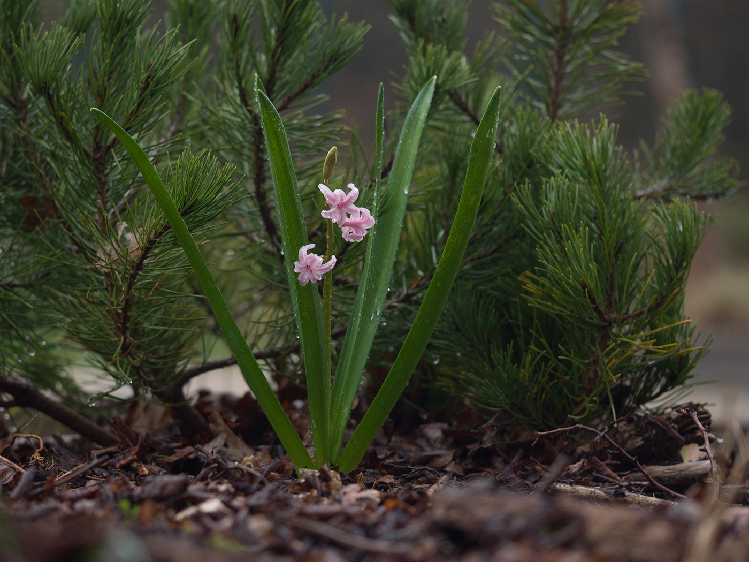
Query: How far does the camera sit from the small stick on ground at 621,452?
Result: 47.9 cm.
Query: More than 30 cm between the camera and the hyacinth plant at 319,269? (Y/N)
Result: Y.
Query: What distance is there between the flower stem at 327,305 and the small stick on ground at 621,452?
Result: 21.4 cm.
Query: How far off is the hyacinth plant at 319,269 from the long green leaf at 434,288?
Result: 7.3 cm.
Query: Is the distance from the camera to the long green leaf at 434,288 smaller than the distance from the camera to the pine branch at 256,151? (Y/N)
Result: Y.
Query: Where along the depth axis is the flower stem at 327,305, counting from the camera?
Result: 48.0 cm.
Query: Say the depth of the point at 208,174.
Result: 46.2 cm.
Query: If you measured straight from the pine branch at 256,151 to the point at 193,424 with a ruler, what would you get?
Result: 22.6 cm.
